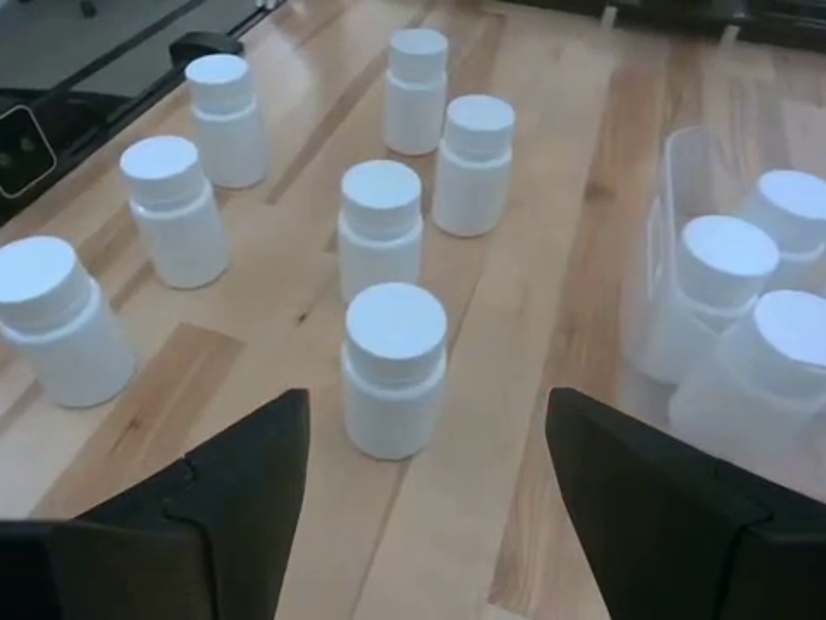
> Give the lateral move that would center the gripper on the bottle cap @ <396, 319>.
0.003 meters to the left.
> Measured only along the gripper's pointing direction, how far away from the fingertips is the bottle cap @ <396, 319>?
About 0.087 meters.
